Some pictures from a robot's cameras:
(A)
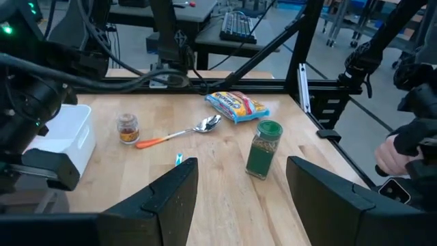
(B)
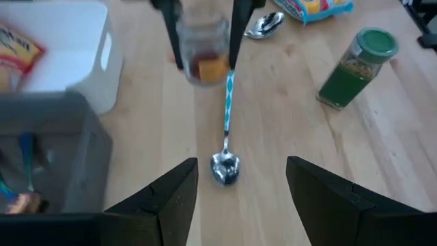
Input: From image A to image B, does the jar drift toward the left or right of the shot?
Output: Right.
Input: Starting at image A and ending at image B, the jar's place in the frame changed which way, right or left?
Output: Right.
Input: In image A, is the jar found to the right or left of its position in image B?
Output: Left.
